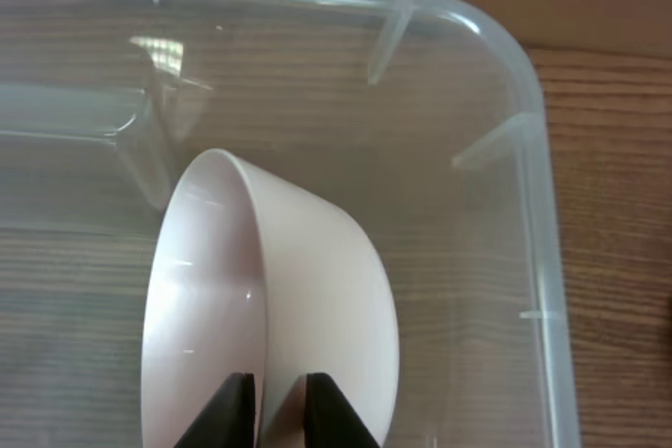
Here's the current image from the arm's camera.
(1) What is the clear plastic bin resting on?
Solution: The clear plastic bin is on a brown wooden surface.
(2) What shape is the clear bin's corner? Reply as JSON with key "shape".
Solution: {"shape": "rounded"}
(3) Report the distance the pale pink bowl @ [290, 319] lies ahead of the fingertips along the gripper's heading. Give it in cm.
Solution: 1.1cm
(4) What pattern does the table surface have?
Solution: It has a streaky wood-grain pattern.
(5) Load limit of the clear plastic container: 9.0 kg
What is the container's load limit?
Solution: The clear plastic container's load limit is 9.0 kg.
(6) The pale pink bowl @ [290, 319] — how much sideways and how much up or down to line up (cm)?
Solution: right: 0.4cm and up: 1.3cm
